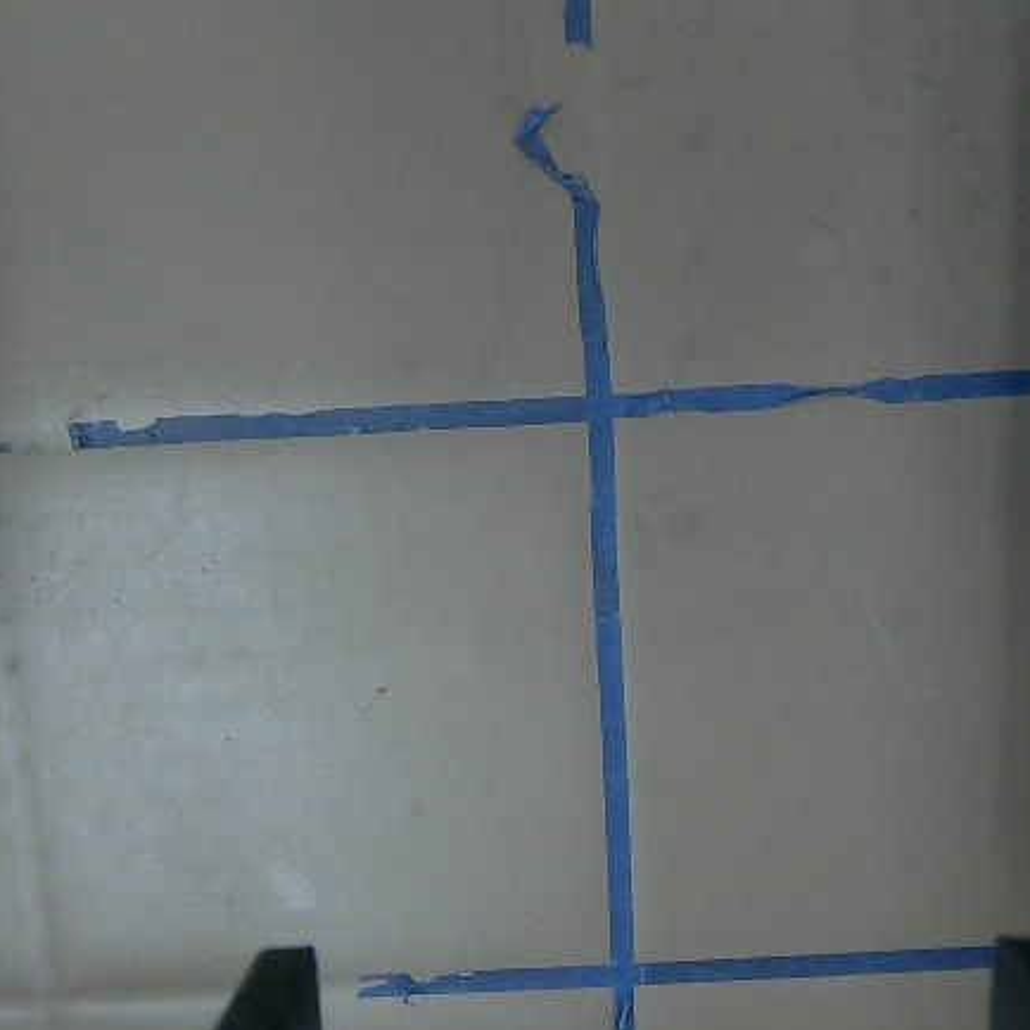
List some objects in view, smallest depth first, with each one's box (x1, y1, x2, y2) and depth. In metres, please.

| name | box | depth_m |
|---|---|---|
| blue tape strip | [69, 396, 586, 451] | 0.434 |
| blue tape strip | [358, 966, 619, 1002] | 0.472 |

